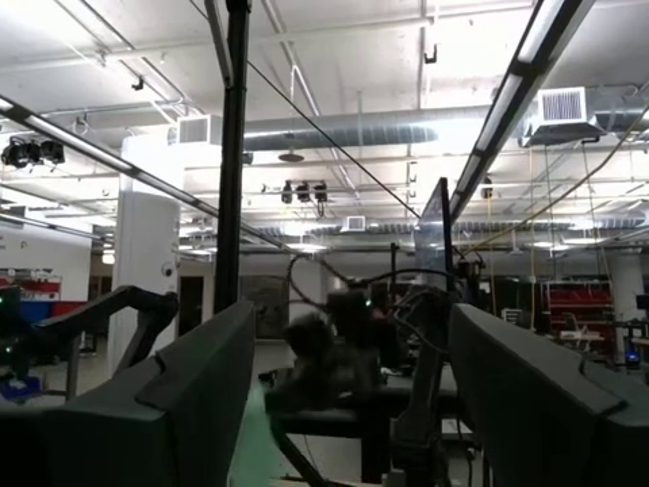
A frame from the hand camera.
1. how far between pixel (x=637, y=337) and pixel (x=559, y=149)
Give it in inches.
88.9 inches
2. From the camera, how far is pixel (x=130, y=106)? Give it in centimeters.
387.8 centimeters
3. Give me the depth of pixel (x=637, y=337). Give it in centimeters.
487.8 centimeters
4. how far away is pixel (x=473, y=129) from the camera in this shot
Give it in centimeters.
336.2 centimeters
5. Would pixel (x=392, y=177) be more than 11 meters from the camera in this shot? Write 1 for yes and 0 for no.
0
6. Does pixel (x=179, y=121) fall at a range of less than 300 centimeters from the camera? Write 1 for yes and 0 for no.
0
